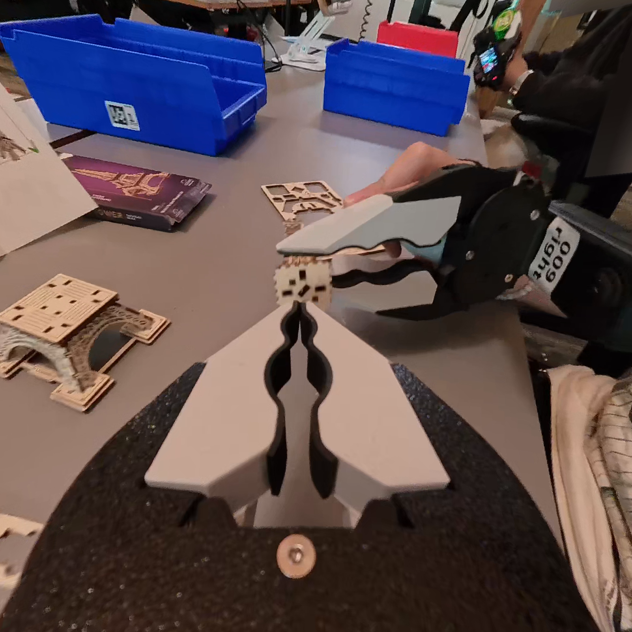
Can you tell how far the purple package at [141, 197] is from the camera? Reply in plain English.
From where the picture was taken, the purple package at [141, 197] is about 32.4 centimetres away.

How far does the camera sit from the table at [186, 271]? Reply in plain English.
The distance from the camera to the table at [186, 271] comes out to 28.3 centimetres.

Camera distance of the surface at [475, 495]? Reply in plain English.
The distance from the camera to the surface at [475, 495] is 6.2 centimetres.

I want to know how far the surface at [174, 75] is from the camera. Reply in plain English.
Looking through the camera, the surface at [174, 75] is about 39.6 centimetres away.

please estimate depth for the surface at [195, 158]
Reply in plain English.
Along the camera's viewing axis, the surface at [195, 158] is 45.1 centimetres out.

